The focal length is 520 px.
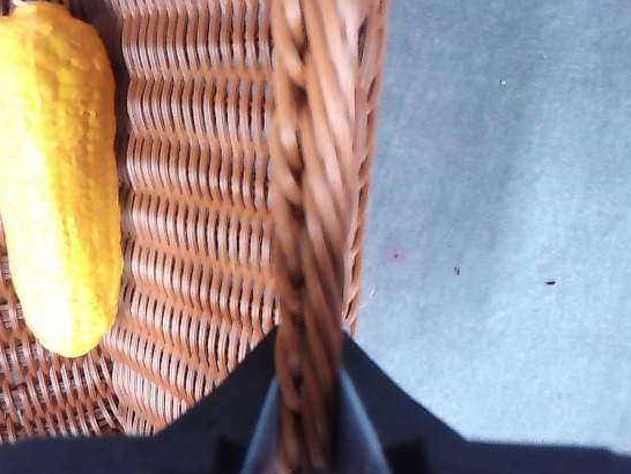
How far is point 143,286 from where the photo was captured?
0.223 m

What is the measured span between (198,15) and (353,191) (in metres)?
0.119

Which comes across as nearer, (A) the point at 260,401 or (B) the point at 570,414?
(A) the point at 260,401

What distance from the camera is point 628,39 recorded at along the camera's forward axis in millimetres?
299

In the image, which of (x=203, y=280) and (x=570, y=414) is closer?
(x=203, y=280)

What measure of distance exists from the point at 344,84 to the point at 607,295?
283mm

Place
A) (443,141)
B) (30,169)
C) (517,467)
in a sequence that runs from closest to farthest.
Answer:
(517,467)
(30,169)
(443,141)

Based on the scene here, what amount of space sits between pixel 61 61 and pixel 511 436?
1.034 ft

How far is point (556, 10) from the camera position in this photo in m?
0.302

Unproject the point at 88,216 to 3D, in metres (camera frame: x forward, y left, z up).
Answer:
(0.210, 0.091, 0.008)

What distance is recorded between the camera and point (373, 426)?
3.27 inches

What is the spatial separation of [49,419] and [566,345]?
0.944 ft

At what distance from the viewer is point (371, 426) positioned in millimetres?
83

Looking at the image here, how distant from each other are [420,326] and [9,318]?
224mm

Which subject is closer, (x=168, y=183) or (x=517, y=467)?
(x=517, y=467)

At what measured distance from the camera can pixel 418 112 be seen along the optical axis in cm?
31.6

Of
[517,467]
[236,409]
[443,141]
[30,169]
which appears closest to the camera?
[517,467]

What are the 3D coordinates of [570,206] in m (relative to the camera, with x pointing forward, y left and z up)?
(0.310, -0.151, 0.018)

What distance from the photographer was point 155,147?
0.676ft

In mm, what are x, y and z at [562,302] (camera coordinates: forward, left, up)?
(316, -148, -39)

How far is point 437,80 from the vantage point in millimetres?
313

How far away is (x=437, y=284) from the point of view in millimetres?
323

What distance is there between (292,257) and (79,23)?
6.32 inches
